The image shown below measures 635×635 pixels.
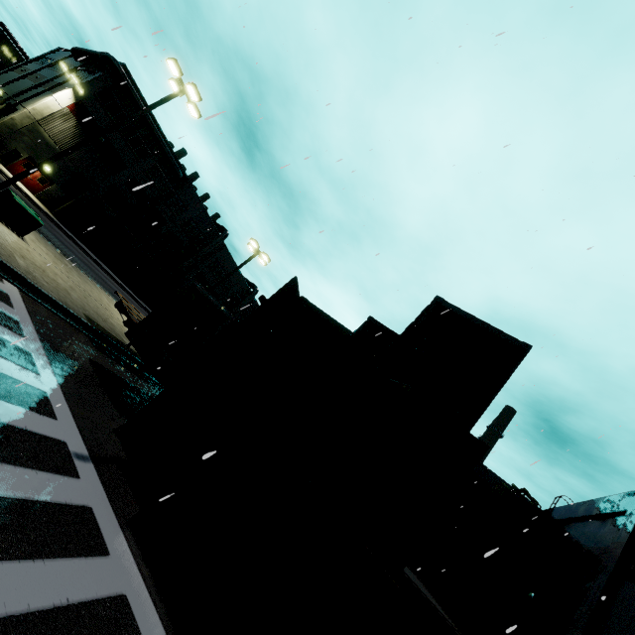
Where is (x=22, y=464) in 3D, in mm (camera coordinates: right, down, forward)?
(-4096, 2045, 4406)

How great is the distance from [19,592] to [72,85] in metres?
42.2

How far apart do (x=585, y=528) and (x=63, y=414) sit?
2106 centimetres

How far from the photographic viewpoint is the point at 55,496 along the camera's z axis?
14.6 ft

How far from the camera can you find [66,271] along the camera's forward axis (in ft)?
53.1

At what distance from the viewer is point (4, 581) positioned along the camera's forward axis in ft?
10.2

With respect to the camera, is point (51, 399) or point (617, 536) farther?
point (617, 536)

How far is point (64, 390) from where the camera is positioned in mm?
7098

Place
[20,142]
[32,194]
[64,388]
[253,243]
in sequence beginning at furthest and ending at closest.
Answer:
[32,194] > [20,142] > [253,243] > [64,388]

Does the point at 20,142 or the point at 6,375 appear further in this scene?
the point at 20,142

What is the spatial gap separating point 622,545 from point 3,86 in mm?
64440

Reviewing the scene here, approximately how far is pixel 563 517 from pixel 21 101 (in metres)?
50.2

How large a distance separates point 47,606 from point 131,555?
5.62 feet

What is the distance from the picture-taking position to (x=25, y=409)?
5.39m

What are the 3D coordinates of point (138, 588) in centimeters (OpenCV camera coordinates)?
(-250, 379, 443)

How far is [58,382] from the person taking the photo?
707cm

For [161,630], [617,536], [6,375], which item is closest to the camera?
[161,630]

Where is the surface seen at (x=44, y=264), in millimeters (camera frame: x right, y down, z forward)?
(-11448, -2223, 13297)

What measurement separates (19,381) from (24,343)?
1.78 meters

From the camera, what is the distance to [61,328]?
391 inches

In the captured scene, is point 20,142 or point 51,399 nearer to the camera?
point 51,399

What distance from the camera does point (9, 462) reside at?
4250 millimetres

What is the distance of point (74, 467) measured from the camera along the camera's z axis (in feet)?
17.4
